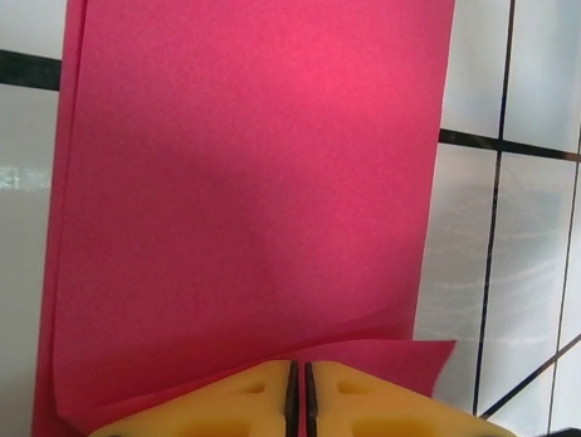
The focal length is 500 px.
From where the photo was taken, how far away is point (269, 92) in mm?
89

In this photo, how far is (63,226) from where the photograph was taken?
0.217ft

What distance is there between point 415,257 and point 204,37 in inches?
3.25

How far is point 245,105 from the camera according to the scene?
0.086m

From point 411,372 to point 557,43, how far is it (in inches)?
5.90

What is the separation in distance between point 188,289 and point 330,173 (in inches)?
1.54

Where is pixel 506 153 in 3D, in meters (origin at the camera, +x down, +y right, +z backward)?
(-0.023, 0.075, -0.172)

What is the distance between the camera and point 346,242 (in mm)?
110

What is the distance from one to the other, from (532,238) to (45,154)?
192 millimetres

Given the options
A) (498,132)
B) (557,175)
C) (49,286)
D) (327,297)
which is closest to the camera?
(49,286)

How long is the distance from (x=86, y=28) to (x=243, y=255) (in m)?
0.044

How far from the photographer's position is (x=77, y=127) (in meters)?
0.066

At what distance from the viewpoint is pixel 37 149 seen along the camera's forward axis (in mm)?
62

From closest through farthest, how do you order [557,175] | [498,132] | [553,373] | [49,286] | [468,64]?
[49,286]
[468,64]
[498,132]
[557,175]
[553,373]

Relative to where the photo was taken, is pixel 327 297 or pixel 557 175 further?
pixel 557 175

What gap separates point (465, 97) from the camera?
145 millimetres

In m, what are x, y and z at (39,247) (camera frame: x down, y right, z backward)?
(0.004, -0.032, -0.064)

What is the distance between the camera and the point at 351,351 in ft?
0.377

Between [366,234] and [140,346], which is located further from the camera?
[366,234]

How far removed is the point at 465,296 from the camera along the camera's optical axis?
161 mm

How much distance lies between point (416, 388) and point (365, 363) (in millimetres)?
28

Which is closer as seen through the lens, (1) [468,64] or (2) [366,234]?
(2) [366,234]

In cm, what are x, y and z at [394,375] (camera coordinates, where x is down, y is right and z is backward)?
(4.0, 2.7, -12.9)
